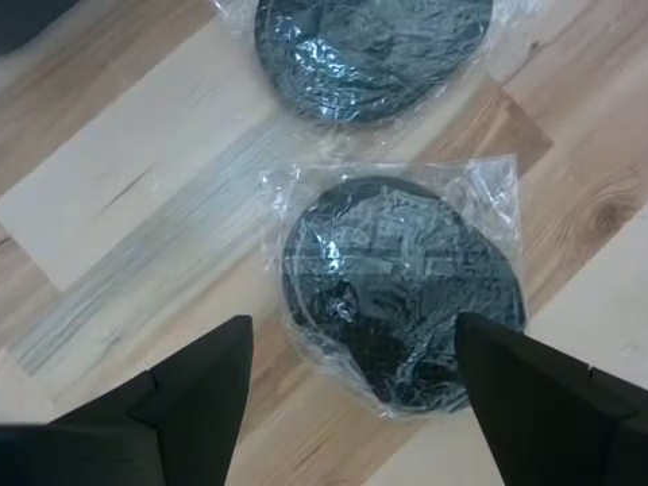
Input: How far off is the round dark crinkly packet located at (397, 289) from whoever took this picture? Answer in cm.
Output: 16.9 cm
Input: Is the camera more than 39 cm away from the spot at pixel (432, 209)? (Y/N)
Output: N
Input: What distance separates the spot at pixel (601, 218) from the camera? Answer in cm.
Output: 18.7 cm
Input: Range to the spot at pixel (608, 61)? Answer in cm.
Output: 19.2 cm
Input: How far would I have to move to get from the round dark crinkly packet located at (397, 289) to the spot at pixel (594, 281) in a straight line? Answer in cm.
Output: 8.7 cm
Input: Tell me the distance from the viewpoint to the spot at pixel (401, 347). Answer in cm.
Output: 16.5 cm
